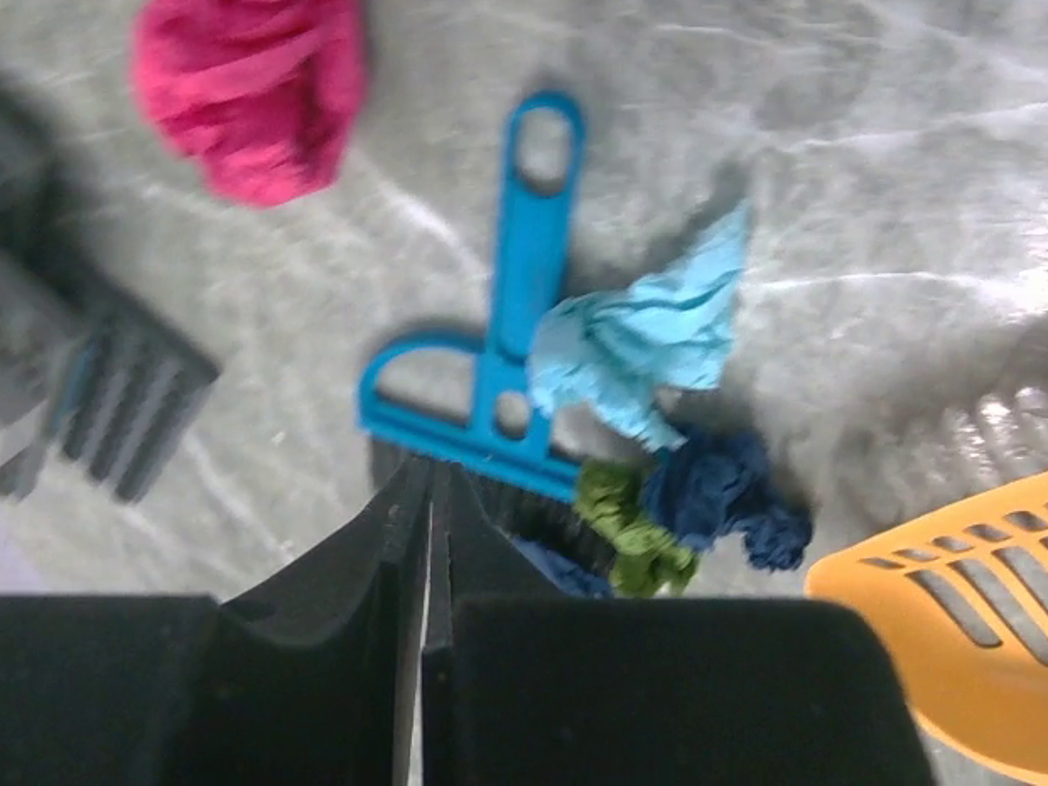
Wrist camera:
Which is the more distant of the handle at (532, 247) and the pink wad at (248, 51)?
=> the handle
I'm curious how wide the handle at (532, 247) is.
=> 17 millimetres
Could you work out the distance between the pink wad at (248, 51) and the handle at (532, 247)?
=> 81 millimetres
